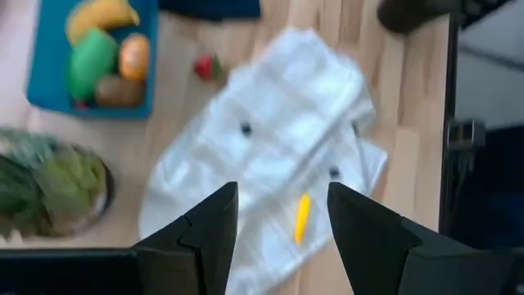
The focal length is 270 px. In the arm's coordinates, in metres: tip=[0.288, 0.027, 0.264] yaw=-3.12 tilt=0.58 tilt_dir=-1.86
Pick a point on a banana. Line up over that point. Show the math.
Banana: at (104, 15)
Spot straight below the gripper: (234, 201)
Offset right in the picture ≈ -0.183 m
Offset up in the picture ≈ 0.244 m
Picture right, in the arm's axes = (cos(yaw), sin(yaw)) = (cos(-3.12), sin(-3.12)) = (-1.000, -0.022)
Picture up, in the arm's axes = (-sin(yaw), cos(yaw)) = (0.022, -1.000)
Move = offset right * picture right + offset up * picture up = -0.183 * (-1.000, -0.022) + 0.244 * (0.022, -1.000) = (0.188, -0.240) m
Target = tip + move = (0.288, 0.027) + (0.188, -0.240) = (0.476, -0.213) m
Distance to move = sqrt(0.188^2 + (-0.240)^2) = 0.305 m
Lined up before moving (within 0.02 m)? 0.305 >= 0.02, so no
